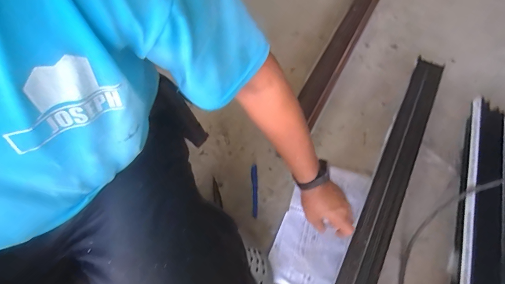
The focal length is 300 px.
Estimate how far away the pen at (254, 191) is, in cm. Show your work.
Edge pixels: (253, 164), (255, 218)
True span across the line of sight ≈ 14.4 cm
Span in the image = √((255 - 253)² + (218 - 164)²) = 54 px
Depth = focal length · true span / span in the image = 300 · 14.4 / 54 = 80.0 cm
